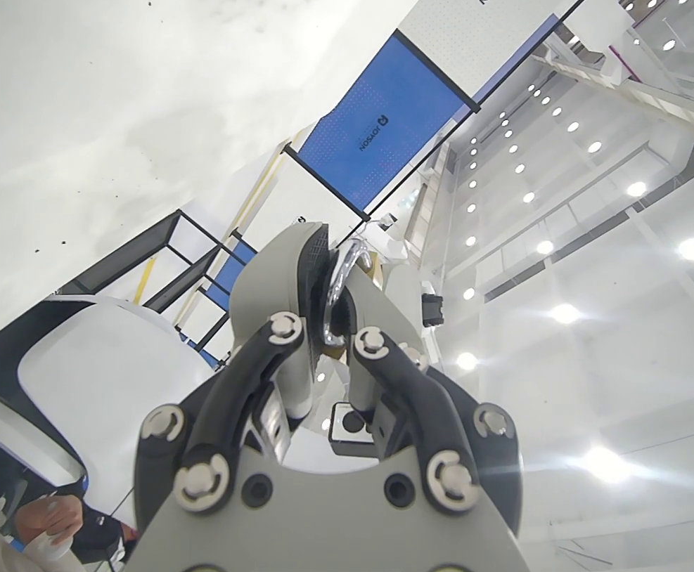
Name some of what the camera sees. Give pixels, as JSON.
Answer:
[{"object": "silver shackle", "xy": [339, 284]}]

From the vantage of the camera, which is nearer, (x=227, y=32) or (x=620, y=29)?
(x=227, y=32)

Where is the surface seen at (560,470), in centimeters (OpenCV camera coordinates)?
(473.8, 411.2, 762.9)

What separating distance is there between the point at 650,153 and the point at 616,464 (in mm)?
7846

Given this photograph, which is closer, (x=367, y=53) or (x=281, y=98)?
(x=281, y=98)

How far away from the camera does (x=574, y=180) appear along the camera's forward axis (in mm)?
9655

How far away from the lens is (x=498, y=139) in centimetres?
1236.4

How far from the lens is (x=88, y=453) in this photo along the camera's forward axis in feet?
1.282

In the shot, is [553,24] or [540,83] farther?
[540,83]

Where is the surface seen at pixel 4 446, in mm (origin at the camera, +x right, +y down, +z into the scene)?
(-418, 199, 382)

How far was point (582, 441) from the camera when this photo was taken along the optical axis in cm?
756.2

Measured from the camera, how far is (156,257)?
276.5cm

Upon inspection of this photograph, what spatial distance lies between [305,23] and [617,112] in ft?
43.776

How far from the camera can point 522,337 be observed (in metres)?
9.196

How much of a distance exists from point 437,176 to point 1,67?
1303.2 cm

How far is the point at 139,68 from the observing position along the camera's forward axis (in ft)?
0.466

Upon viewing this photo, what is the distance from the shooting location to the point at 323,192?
3803mm

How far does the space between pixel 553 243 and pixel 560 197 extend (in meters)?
1.484
